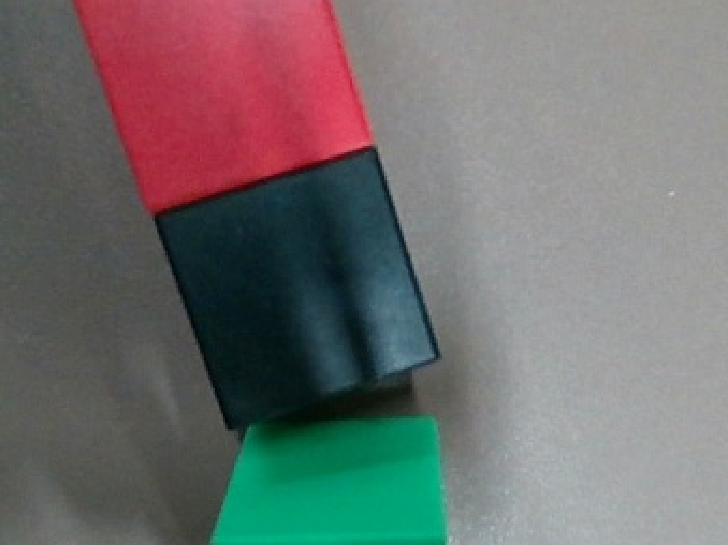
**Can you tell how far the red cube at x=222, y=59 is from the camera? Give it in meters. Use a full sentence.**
The red cube at x=222, y=59 sits 0.116 m from the camera.

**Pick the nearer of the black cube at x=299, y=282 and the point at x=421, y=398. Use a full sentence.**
Comparing the black cube at x=299, y=282 with the point at x=421, y=398, the nearer to the camera is the black cube at x=299, y=282.

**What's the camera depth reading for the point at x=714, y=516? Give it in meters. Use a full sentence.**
The estimated depth of the point at x=714, y=516 from the camera is 0.174 m.

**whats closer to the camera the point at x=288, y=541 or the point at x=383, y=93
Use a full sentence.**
Of the point at x=288, y=541 and the point at x=383, y=93, the lower depth value goes to the point at x=288, y=541.

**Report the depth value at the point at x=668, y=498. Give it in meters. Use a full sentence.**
The point at x=668, y=498 lies at roughly 0.172 m from the camera.

